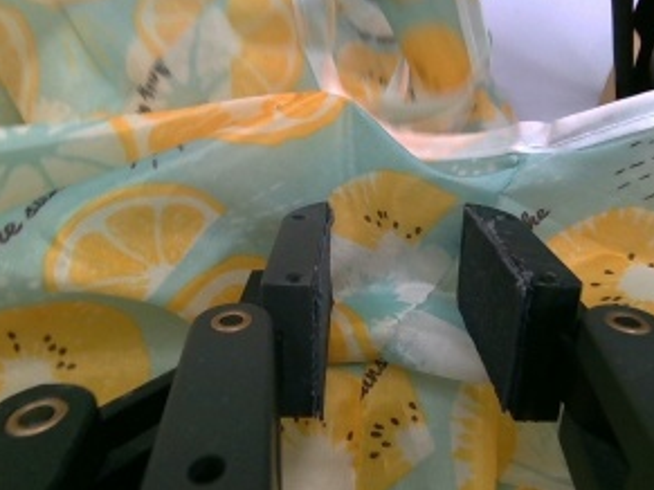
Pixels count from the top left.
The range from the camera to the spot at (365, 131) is 11.3 cm.
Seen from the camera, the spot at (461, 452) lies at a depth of 11.2 cm.
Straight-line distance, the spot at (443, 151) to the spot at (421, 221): 2.2 cm.
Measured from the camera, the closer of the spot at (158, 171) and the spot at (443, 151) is the spot at (158, 171).
